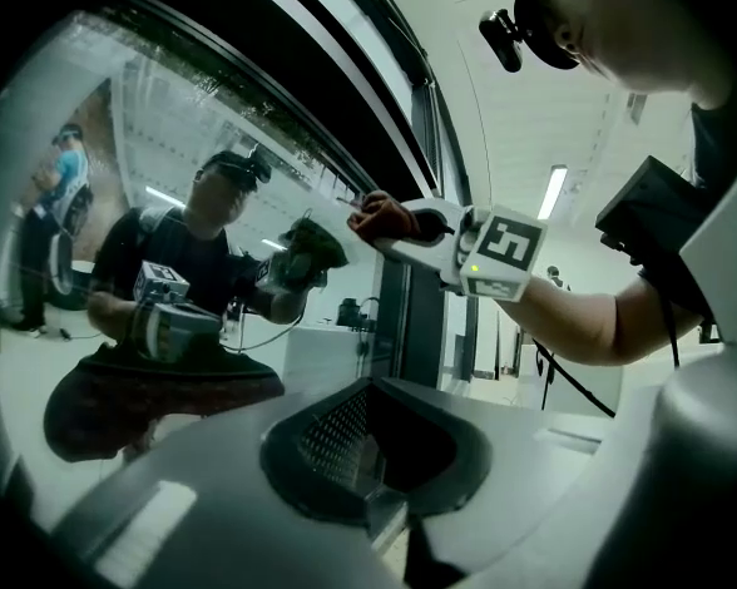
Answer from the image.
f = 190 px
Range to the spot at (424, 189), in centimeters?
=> 39.3
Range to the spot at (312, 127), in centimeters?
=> 22.8
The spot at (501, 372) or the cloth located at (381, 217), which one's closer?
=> cloth located at (381, 217)
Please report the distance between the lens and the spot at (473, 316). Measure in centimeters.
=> 194.9
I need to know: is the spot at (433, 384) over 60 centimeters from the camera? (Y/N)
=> N
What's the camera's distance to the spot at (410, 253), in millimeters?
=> 219
